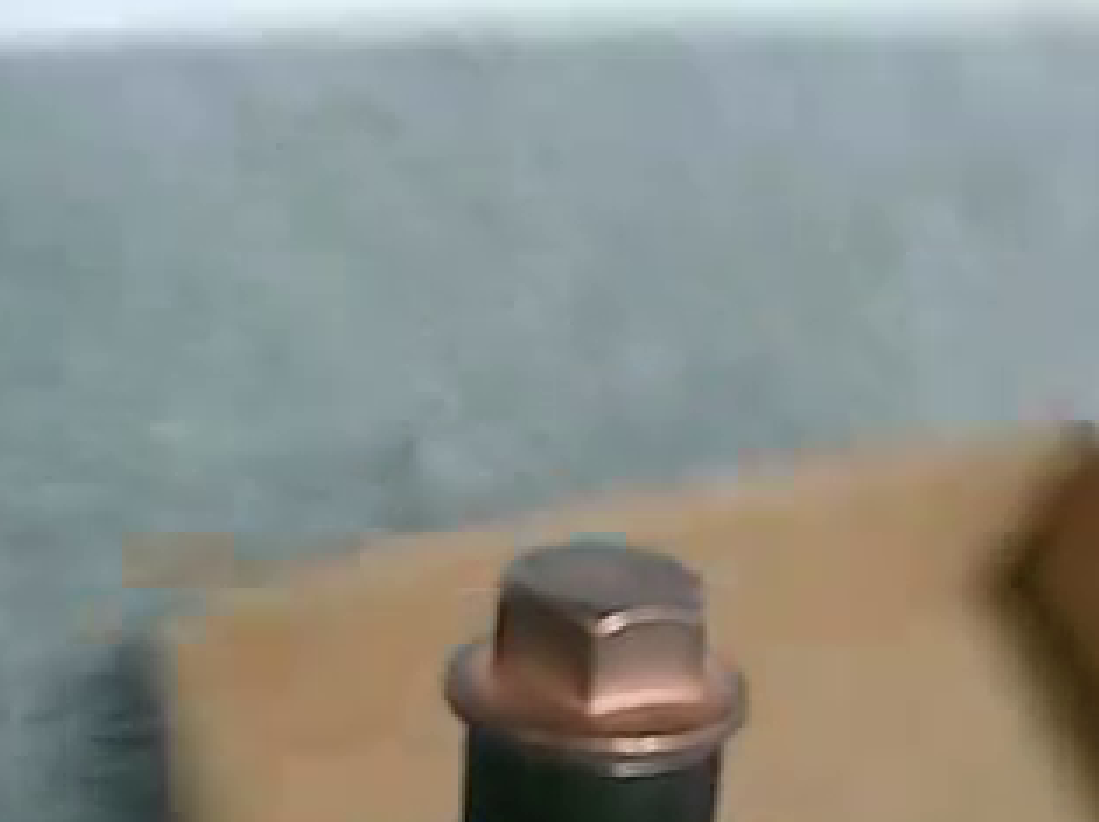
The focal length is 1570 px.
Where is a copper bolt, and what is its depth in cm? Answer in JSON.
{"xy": [600, 673], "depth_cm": 11.2}
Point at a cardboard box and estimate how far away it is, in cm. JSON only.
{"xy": [1027, 753], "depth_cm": 26.7}
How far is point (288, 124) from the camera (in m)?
0.358
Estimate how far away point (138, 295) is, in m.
0.322
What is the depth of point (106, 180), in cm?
34.2
